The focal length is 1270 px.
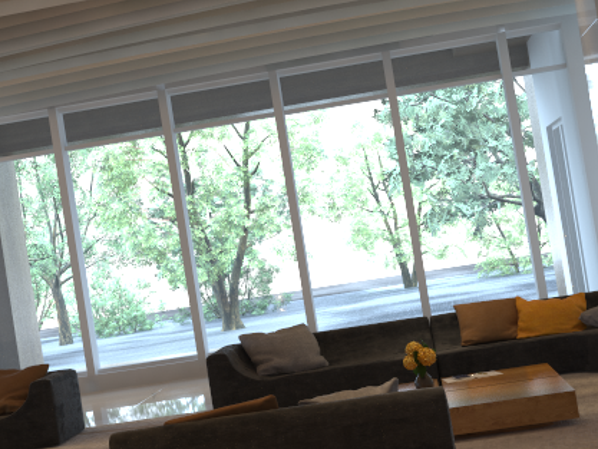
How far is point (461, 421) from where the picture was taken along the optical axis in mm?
7900

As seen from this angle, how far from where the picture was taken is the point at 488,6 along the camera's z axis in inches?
562

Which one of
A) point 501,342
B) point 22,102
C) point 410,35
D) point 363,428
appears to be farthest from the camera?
point 22,102

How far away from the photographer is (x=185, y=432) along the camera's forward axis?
619 cm

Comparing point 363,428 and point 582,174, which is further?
point 582,174

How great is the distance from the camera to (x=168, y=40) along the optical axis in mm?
12607

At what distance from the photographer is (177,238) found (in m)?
15.6

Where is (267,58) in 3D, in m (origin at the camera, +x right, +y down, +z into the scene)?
(-0.37, -1.92, 14.68)

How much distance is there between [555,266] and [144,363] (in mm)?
5112

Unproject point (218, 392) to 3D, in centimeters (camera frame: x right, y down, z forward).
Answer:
(-66, 139, 1051)

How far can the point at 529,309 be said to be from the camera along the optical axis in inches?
424

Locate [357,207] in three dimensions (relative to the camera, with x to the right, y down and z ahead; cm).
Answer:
(71, -21, 1542)

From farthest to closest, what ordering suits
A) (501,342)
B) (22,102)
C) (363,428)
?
(22,102) > (501,342) > (363,428)

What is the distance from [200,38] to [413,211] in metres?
3.87

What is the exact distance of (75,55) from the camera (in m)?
12.1

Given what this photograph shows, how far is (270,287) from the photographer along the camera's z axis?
50.9 ft

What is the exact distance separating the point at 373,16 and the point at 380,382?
520 centimetres

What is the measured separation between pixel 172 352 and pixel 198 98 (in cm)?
313

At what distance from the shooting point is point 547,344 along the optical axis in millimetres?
10302

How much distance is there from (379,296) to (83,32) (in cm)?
571

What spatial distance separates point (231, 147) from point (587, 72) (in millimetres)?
4388

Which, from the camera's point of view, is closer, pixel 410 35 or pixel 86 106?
pixel 410 35
